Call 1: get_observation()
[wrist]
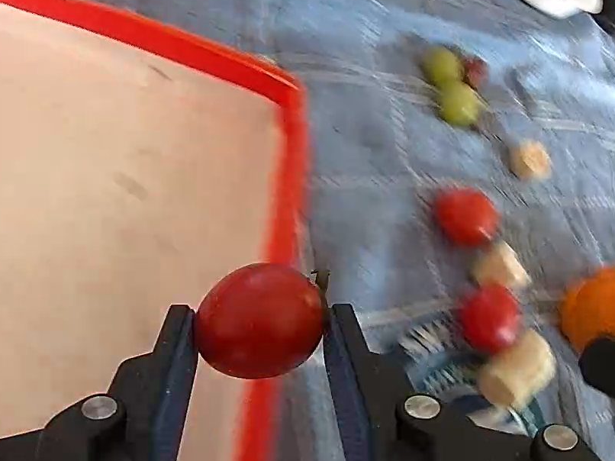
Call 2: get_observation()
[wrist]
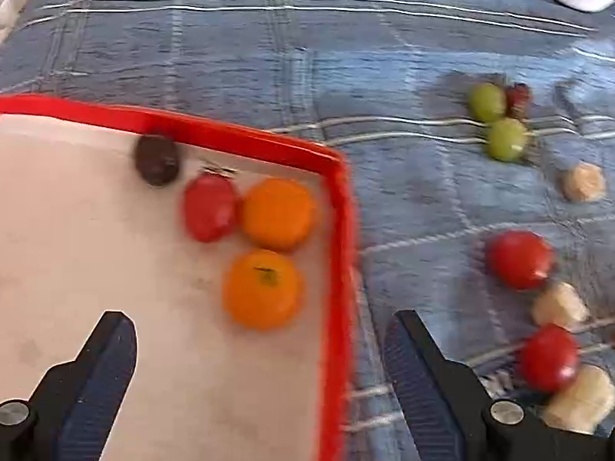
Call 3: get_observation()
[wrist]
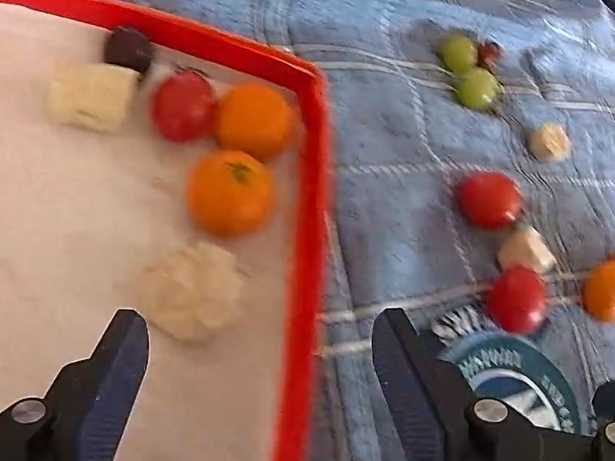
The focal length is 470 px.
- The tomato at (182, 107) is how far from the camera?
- 19.6 cm
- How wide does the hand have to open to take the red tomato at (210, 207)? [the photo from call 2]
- 2.6 cm
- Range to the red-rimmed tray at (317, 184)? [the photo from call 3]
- 19.8 cm
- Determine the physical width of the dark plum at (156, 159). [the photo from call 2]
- 2.4 cm
